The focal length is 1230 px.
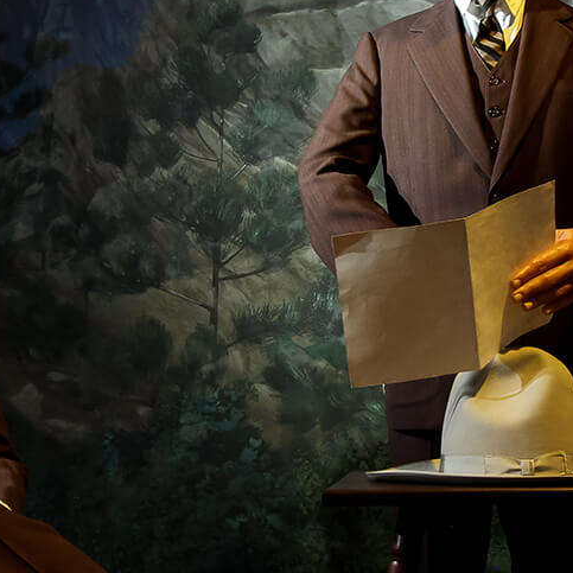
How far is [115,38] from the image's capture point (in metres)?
3.87

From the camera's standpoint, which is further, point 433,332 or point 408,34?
point 408,34

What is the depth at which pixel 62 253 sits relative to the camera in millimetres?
3827

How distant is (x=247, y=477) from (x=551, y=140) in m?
1.65

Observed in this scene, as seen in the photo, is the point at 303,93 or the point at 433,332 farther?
the point at 303,93

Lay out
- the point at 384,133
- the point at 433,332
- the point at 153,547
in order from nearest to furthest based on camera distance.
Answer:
the point at 433,332 → the point at 384,133 → the point at 153,547

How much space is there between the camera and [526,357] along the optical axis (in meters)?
2.28

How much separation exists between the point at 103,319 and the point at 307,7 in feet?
3.82

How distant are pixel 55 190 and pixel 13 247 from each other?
22 cm

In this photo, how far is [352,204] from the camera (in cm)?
251

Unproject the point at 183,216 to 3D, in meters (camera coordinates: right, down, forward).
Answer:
(-0.32, -0.22, 3.82)

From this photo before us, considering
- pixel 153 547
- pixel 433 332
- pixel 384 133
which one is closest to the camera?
pixel 433 332

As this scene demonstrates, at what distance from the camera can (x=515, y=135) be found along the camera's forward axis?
2474mm

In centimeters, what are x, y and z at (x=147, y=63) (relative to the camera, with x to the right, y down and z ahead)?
(-44, -70, 386)

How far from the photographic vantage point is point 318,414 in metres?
3.76

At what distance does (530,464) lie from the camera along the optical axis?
217 cm

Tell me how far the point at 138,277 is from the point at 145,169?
1.12ft

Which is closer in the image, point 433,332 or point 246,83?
point 433,332

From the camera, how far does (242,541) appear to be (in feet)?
12.2

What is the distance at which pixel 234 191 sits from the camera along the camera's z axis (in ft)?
12.6

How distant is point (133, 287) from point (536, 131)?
1666 millimetres

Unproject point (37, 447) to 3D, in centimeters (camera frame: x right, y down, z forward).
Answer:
(-78, 50, 379)

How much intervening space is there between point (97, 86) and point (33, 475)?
124 centimetres
